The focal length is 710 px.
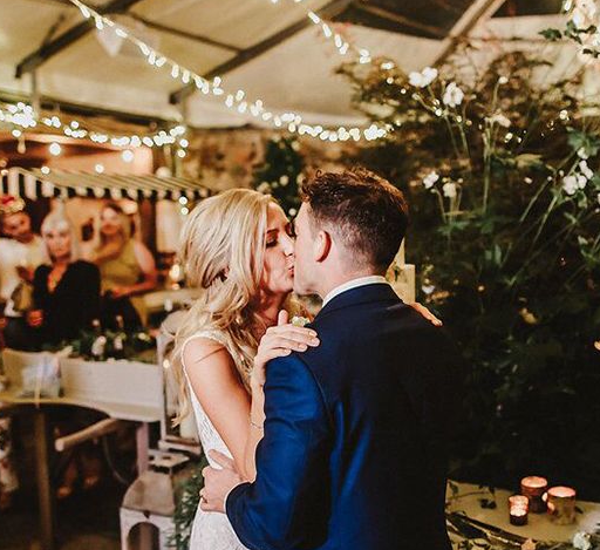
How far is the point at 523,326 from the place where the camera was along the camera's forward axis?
293 centimetres

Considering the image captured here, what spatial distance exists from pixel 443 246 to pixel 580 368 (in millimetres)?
857

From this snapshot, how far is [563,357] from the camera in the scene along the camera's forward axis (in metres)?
2.59

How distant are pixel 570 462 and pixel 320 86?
5.45 metres

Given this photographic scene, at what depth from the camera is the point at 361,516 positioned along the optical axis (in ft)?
4.07

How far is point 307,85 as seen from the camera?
740 cm

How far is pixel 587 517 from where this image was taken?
2.18 meters

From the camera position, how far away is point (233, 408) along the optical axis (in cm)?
164

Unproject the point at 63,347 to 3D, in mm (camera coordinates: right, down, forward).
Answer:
(-1470, 453, 4401)

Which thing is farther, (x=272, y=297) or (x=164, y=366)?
(x=164, y=366)

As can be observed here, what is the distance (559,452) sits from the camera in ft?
9.06

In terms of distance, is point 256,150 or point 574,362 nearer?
point 574,362

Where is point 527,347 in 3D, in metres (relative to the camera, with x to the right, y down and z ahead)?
(0.78, 0.25, 2.43)

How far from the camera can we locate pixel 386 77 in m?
4.11

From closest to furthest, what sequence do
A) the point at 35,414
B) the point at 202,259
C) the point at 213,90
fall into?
the point at 202,259
the point at 35,414
the point at 213,90

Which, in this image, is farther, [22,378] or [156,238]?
[156,238]

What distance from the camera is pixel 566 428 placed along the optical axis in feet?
9.10

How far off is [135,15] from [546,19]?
350 centimetres

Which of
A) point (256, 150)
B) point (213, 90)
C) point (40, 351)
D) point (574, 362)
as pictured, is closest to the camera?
point (574, 362)

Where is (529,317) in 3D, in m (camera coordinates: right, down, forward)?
(0.85, 0.16, 2.62)

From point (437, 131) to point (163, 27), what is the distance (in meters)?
2.94

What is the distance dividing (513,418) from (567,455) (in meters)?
0.27

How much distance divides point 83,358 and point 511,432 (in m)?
2.54
